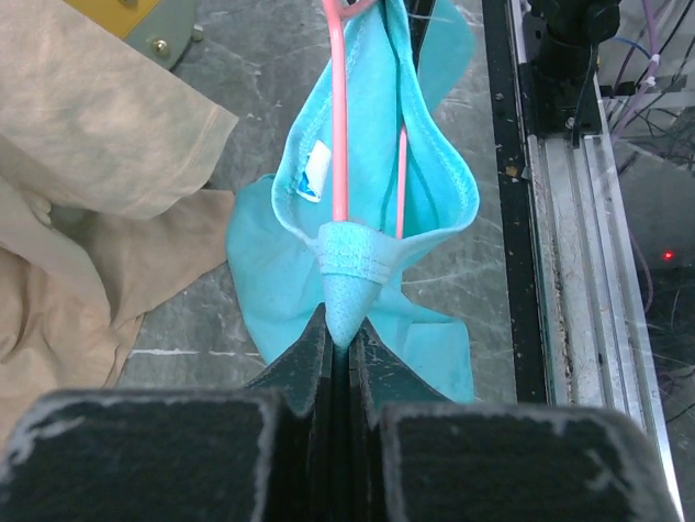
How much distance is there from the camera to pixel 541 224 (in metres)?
0.46

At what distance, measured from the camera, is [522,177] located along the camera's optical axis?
50.3 centimetres

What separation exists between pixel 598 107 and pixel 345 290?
51.4 cm

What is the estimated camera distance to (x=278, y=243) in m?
0.47

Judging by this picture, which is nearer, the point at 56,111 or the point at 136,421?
the point at 136,421

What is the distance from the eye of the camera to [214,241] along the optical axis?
517 millimetres

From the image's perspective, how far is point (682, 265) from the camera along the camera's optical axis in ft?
2.65

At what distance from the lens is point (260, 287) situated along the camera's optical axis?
444 millimetres

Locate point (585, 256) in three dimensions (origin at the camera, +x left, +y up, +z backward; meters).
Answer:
(-0.246, 0.005, -0.441)

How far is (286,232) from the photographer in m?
0.48

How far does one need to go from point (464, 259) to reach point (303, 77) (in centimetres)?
34.7

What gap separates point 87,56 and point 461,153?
15.42 inches

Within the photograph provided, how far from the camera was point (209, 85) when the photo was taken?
2.056 feet

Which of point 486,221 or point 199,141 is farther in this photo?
point 486,221

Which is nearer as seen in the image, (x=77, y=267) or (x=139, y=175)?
(x=139, y=175)

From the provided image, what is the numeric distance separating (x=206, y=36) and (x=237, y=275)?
439 mm

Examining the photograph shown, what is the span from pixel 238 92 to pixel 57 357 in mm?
407

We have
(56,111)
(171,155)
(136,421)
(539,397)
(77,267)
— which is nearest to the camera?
(136,421)

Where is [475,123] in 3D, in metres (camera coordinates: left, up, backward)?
(-0.157, 0.168, -0.524)

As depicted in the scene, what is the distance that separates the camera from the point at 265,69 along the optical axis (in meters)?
0.62

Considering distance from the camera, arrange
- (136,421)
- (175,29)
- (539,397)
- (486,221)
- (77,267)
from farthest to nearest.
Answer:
(175,29)
(486,221)
(539,397)
(77,267)
(136,421)

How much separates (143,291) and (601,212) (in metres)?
0.52

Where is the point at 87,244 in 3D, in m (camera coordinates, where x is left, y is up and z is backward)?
(0.303, 0.019, -0.497)
